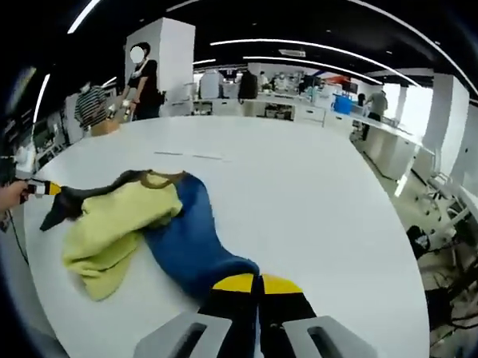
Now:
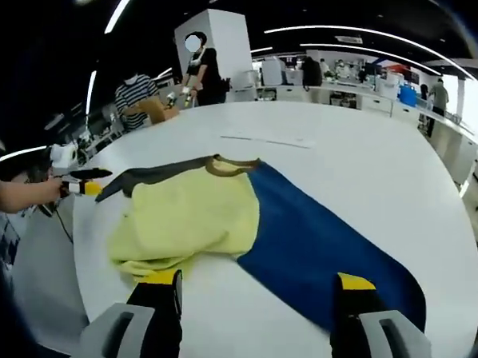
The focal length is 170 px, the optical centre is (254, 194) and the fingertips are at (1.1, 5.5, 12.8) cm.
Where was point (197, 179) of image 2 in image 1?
[133, 191]
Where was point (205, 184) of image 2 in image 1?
[139, 196]
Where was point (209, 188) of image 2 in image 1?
[142, 199]
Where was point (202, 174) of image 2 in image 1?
[137, 187]
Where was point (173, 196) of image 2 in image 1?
[114, 207]
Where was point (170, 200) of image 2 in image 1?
[112, 210]
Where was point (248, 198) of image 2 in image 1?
[175, 207]
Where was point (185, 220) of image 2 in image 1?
[125, 227]
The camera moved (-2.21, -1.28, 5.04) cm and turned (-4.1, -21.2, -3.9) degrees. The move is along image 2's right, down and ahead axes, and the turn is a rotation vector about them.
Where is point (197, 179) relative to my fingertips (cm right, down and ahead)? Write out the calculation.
Same point in image 1: (133, 191)
Lens distortion: too large to triangulate
Depth ≈ 30.5 cm
Right of the camera ≈ -10.7 cm
Down from the camera ≈ -2.9 cm
From the fingertips = (right, down, depth) - fingertips = (-10.7, -2.9, 30.5) - (1.1, 5.5, 12.8) = (-11.8, -8.4, 17.7) cm
Is that point where the fingertips would close? no
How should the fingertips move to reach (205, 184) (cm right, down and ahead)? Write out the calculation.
Same point in image 1: (139, 196)
Lens distortion: too large to triangulate
Depth ≈ 28.7 cm
Right of the camera ≈ -8.7 cm
Down from the camera ≈ -1.7 cm
From the fingertips = (right, down, depth) - fingertips = (-8.7, -1.7, 28.7) - (1.1, 5.5, 12.8) = (-9.8, -7.2, 15.9) cm
Is that point where the fingertips would close? no
